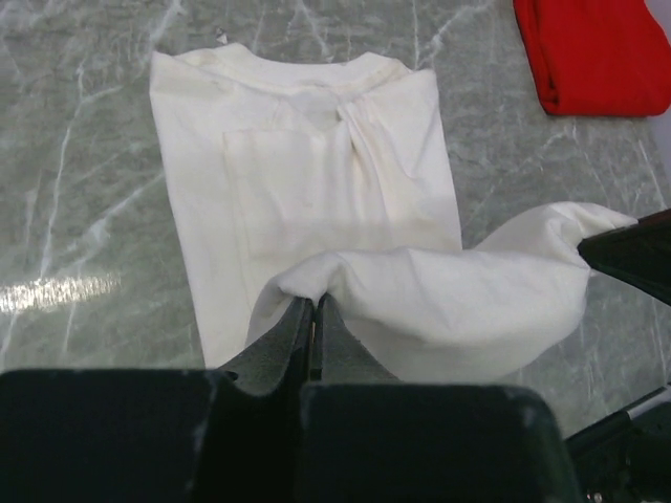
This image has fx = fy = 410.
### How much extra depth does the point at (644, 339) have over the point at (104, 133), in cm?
20 cm.

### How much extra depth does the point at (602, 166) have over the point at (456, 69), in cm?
8 cm.

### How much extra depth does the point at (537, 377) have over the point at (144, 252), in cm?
12 cm.

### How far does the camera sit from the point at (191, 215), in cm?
30 cm.

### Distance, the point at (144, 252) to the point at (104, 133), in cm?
9 cm.

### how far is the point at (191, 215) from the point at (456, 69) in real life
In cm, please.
33 cm.

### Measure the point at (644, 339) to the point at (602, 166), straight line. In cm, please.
22 cm.

